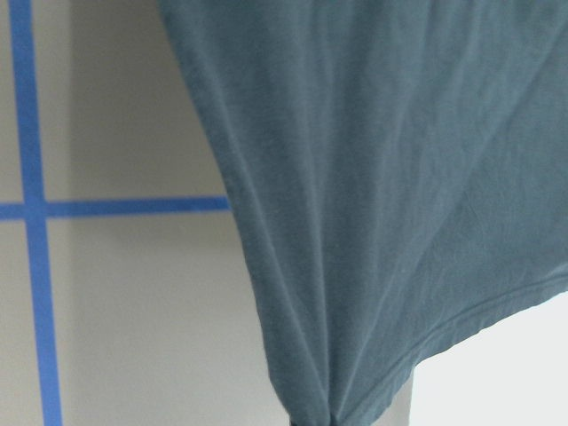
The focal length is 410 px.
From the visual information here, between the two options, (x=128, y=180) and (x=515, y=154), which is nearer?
(x=128, y=180)

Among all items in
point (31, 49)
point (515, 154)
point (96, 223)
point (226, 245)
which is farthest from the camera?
point (515, 154)

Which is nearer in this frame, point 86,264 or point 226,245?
point 86,264

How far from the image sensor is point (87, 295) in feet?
0.776

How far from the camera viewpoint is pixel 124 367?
25.4 cm

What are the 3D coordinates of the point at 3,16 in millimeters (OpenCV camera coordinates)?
(-135, -95, 196)

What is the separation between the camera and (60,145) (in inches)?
8.54

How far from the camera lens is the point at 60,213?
22.3cm

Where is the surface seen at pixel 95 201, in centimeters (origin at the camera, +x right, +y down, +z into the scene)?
(-10.5, -0.8, 22.8)

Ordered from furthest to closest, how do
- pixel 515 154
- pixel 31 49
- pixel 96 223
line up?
pixel 515 154 → pixel 96 223 → pixel 31 49

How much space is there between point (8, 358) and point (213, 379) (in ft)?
0.398

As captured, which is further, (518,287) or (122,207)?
(518,287)

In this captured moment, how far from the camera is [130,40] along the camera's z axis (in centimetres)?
21.9

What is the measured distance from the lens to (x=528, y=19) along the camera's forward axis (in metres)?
0.281

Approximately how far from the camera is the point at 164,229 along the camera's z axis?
0.245 m

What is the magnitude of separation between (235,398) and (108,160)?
0.596ft

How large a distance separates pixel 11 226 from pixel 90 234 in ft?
0.125

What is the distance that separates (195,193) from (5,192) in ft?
0.318

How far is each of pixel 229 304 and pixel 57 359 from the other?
0.341 feet

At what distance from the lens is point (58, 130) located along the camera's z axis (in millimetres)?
215

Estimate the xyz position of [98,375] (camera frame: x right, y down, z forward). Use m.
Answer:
(-0.112, 0.097, 0.249)

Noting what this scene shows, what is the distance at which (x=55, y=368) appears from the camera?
0.238 m

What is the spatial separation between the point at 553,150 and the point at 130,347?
325mm
